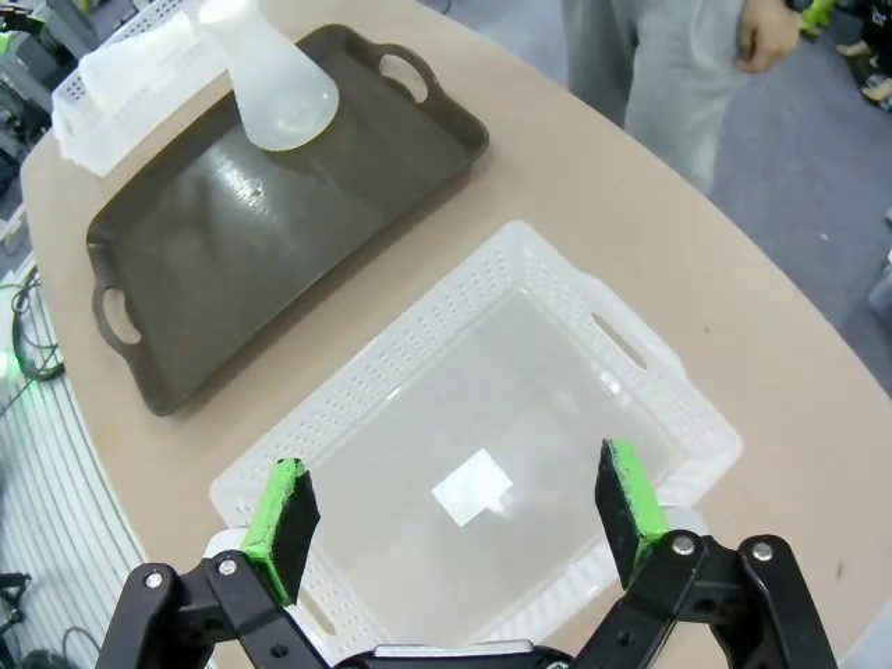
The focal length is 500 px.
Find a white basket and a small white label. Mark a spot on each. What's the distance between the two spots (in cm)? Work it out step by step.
White basket: pixel (499, 365), depth ≈ 38.6 cm
Small white label: pixel (475, 487), depth ≈ 36.4 cm
Gap across the image ≈ 9.1 cm
Depth gap = 38.6 − 36.4 = 2.2 cm
Total distance = √(gap across the image² + depth gap²) = √(9.1² + 2.2²) = 9.4 cm
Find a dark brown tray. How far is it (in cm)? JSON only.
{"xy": [215, 237], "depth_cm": 46.3}
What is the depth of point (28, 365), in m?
0.640
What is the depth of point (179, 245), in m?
0.470
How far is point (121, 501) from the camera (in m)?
0.408
